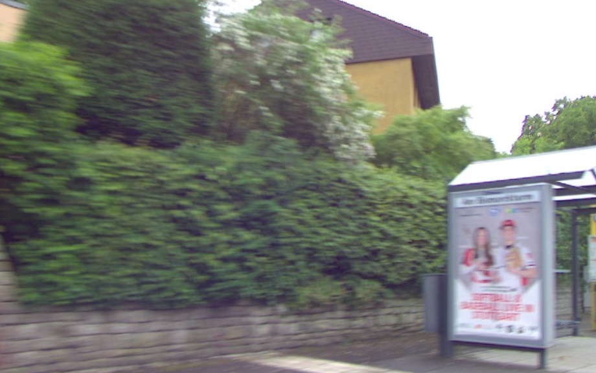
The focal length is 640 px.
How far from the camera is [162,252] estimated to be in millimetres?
7794

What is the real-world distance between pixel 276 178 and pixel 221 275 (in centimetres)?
168

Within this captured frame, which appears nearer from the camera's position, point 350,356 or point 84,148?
point 84,148

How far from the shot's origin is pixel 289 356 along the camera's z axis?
882 centimetres

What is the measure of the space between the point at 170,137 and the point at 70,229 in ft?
6.61

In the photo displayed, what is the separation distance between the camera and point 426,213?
12123 millimetres

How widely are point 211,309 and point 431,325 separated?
10.5 feet

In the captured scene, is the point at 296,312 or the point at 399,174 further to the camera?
the point at 399,174

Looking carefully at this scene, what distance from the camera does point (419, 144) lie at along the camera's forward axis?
13.3m

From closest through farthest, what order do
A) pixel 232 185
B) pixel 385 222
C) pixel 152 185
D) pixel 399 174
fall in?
pixel 152 185, pixel 232 185, pixel 385 222, pixel 399 174

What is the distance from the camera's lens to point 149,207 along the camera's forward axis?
25.4ft

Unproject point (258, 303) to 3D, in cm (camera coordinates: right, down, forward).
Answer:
(-57, 163, 925)

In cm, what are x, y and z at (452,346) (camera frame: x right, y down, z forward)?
(217, 218, 924)

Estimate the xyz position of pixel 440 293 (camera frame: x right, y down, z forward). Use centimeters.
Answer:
(201, 147, 932)

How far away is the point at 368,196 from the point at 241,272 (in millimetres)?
3119

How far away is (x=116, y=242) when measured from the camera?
739 centimetres

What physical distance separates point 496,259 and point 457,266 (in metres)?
0.54

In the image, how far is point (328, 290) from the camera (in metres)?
10.2

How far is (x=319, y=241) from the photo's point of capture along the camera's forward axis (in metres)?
9.86

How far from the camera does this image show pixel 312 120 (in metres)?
11.9

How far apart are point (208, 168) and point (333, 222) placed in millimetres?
2573

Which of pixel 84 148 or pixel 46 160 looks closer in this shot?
pixel 46 160

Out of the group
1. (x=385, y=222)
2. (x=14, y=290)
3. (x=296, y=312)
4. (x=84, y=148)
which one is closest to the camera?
(x=14, y=290)
